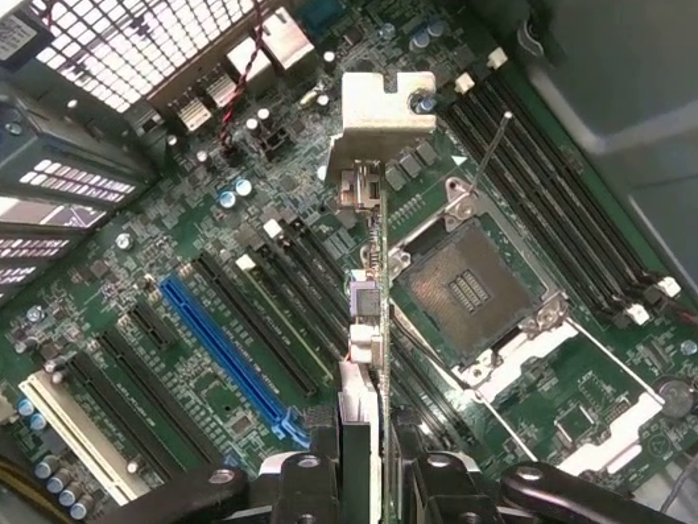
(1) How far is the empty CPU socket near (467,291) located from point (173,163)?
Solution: around 164 millimeters
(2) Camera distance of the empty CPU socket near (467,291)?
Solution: around 268 millimeters
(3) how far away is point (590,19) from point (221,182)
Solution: around 181 millimeters
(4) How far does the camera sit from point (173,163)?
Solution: around 263 millimeters
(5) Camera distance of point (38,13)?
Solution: around 141 millimeters
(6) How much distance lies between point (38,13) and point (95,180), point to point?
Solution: around 78 millimeters
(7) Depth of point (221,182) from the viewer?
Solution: around 264 millimeters
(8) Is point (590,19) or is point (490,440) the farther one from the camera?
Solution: point (490,440)
